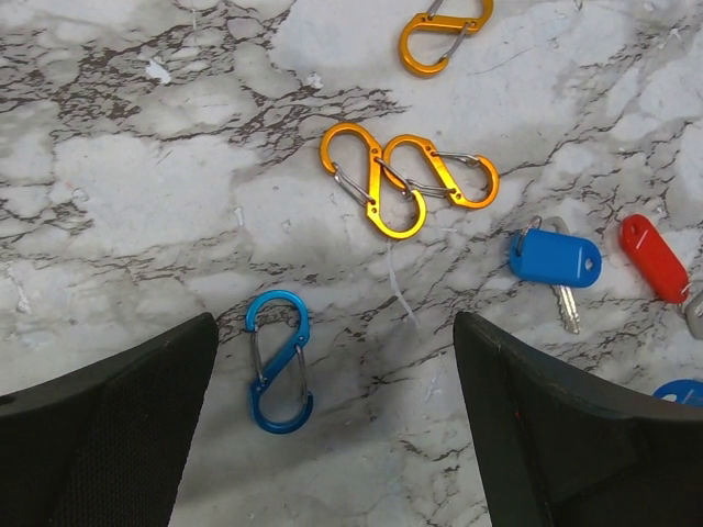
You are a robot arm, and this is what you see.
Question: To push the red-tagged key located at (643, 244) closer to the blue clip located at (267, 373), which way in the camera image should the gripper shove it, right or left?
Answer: left

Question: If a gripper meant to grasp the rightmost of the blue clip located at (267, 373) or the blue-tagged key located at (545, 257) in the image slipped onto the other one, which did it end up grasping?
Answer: the blue clip

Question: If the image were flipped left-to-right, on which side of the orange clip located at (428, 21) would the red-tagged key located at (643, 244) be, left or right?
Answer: left

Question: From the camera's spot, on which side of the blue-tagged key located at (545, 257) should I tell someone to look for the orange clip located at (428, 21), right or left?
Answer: left

